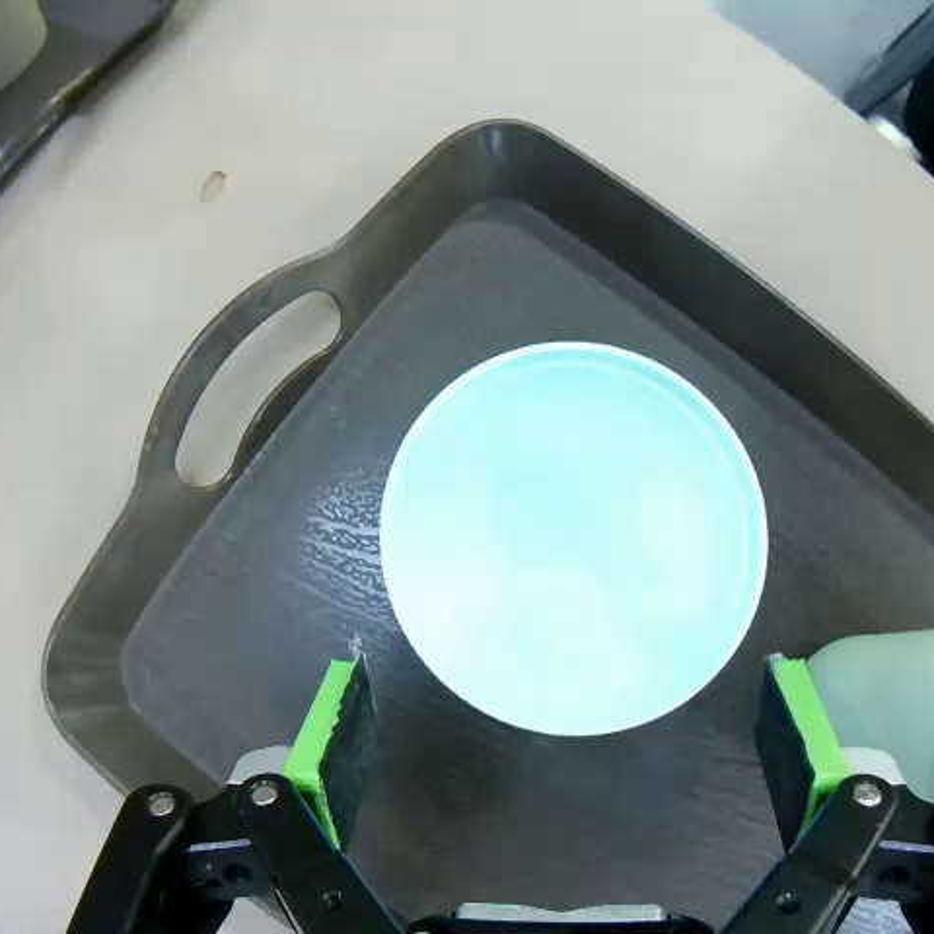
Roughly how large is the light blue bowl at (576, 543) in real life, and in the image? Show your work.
Physical size: about 11.1 cm
Edges: (573, 343), (573, 734)
Size in pixels = 734 - 343 = 391 px
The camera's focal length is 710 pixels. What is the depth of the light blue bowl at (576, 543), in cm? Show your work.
Depth = focal length * physical size / size in pixels = 710 * 11.1 / 391 = 20.2 cm
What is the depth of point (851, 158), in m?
0.307
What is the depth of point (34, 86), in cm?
25.0
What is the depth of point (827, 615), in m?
0.260
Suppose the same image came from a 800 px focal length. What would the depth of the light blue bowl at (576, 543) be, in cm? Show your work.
Depth = focal length * physical size / size in pixels = 800 * 11.1 / 391 = 22.7 cm
